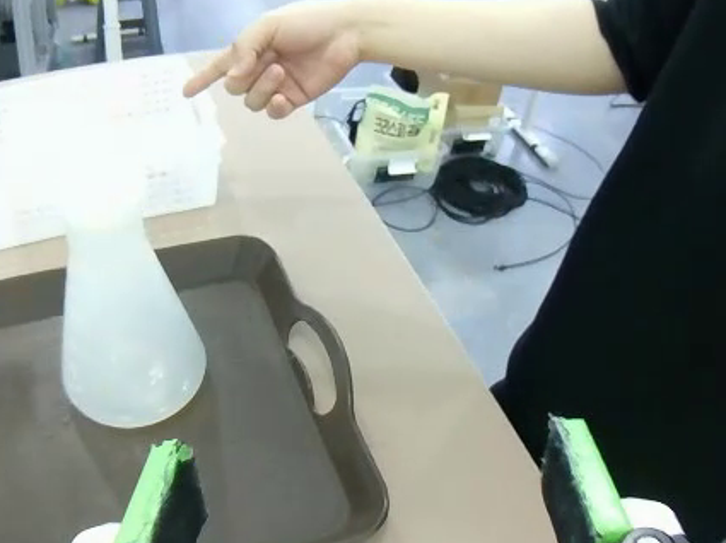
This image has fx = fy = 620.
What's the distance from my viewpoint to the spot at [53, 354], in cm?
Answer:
I'd estimate 43.6 centimeters.
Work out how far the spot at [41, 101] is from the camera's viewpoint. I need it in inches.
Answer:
Its depth is about 24.2 inches.
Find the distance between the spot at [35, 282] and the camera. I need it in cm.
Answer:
45.7 centimeters from the camera.
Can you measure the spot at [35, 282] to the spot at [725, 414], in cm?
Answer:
They're about 50.5 centimeters apart.
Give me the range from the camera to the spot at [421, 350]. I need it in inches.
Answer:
Close to 19.3 inches.
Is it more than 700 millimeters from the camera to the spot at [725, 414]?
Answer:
no
